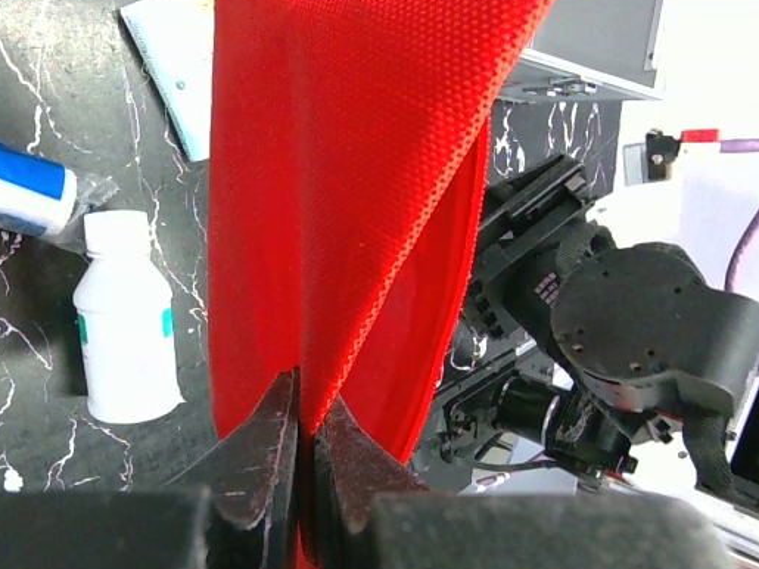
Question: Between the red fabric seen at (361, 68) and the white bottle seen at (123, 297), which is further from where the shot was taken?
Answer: The white bottle

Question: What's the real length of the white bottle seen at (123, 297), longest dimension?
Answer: 0.101 meters

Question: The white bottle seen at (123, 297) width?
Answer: 0.042 meters

